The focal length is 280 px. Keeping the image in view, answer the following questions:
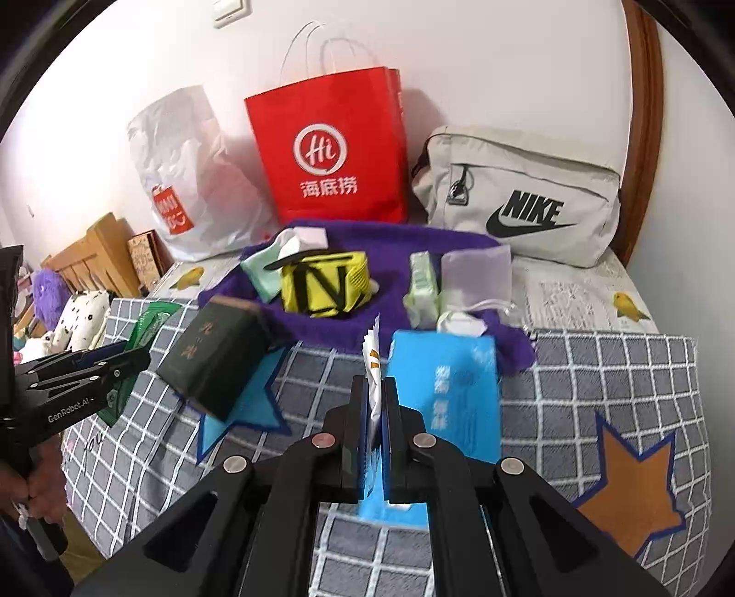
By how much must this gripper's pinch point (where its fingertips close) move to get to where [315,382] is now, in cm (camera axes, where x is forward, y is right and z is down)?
(14.7, -6.0, 3.5)

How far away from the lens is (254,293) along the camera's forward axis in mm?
371

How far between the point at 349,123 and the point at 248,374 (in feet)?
1.167

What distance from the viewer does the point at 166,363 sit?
0.234m

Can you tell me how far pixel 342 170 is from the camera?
1.290ft

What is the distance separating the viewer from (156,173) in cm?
32.6

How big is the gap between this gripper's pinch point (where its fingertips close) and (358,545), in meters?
0.146

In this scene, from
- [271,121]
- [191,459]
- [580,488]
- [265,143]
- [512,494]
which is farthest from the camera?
[265,143]

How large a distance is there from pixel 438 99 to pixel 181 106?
0.431 metres

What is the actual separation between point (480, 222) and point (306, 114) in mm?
302

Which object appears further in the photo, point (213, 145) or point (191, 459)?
point (213, 145)

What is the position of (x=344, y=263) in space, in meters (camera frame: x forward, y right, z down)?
(0.327, -0.034, -0.057)

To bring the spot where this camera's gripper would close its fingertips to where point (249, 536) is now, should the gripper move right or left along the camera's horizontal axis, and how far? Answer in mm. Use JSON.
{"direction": "left", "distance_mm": 31}

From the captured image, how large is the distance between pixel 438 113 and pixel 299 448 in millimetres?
534

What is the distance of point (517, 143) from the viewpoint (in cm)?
31.9

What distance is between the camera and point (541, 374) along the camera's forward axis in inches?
9.57

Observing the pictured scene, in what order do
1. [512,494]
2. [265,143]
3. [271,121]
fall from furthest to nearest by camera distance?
1. [265,143]
2. [271,121]
3. [512,494]

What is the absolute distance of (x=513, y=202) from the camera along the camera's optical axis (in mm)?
341

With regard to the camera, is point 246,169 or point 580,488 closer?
point 580,488

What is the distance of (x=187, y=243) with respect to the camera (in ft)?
1.448

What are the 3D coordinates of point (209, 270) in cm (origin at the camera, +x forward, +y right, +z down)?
(46.1, -30.7, -7.8)

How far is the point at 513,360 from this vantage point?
0.254 meters

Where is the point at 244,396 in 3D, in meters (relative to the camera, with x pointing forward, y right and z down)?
(0.271, -0.138, 0.089)

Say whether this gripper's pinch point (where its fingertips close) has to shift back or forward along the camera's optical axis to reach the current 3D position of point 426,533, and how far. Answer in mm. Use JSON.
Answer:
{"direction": "forward", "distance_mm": 34}

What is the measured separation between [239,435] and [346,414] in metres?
0.210

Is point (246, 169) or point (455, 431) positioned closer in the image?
point (455, 431)

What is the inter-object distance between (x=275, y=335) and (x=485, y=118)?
1.634 feet
